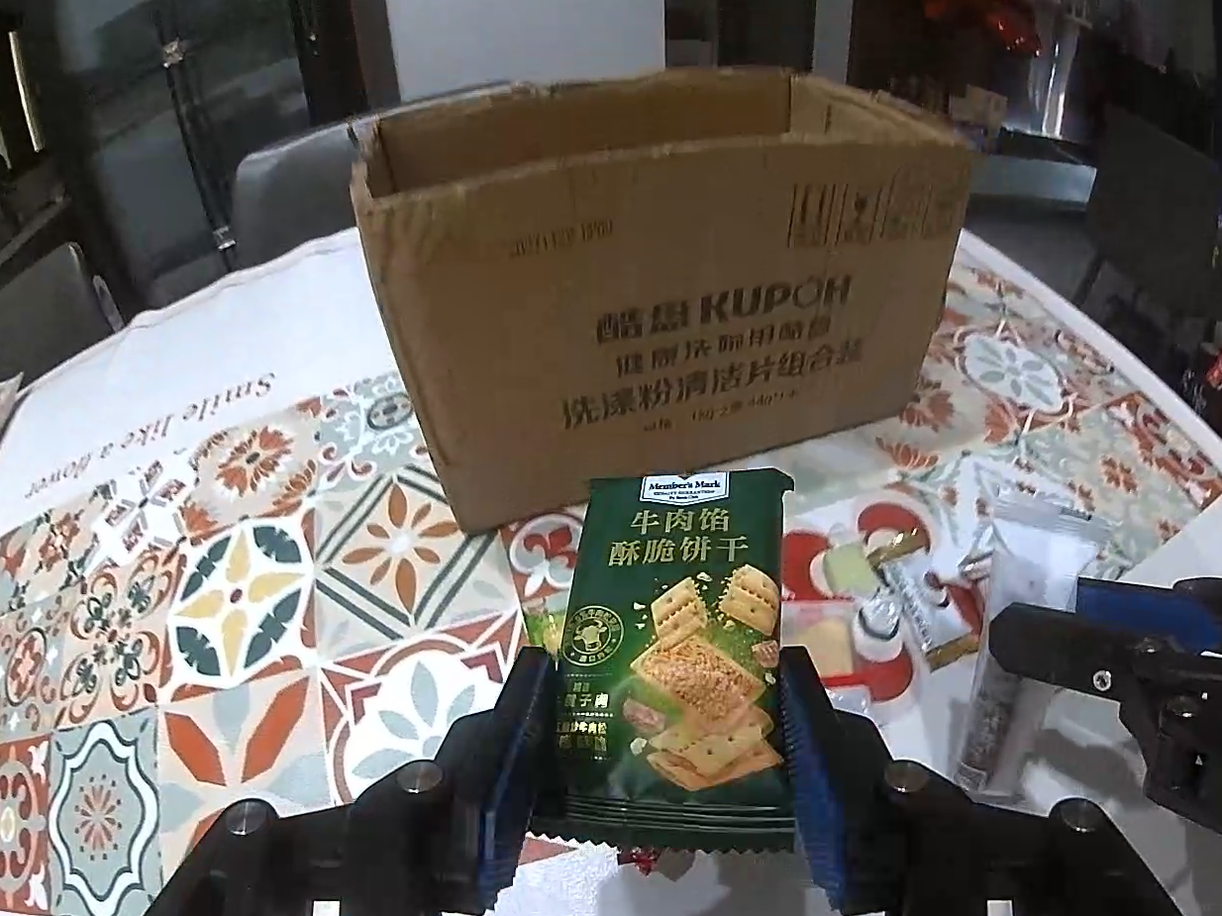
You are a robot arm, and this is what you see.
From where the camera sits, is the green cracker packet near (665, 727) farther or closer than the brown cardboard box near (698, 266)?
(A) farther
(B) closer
(B) closer
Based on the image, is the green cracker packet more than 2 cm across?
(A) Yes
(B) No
(A) Yes
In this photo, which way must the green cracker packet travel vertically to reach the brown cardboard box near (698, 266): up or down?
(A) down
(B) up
(B) up
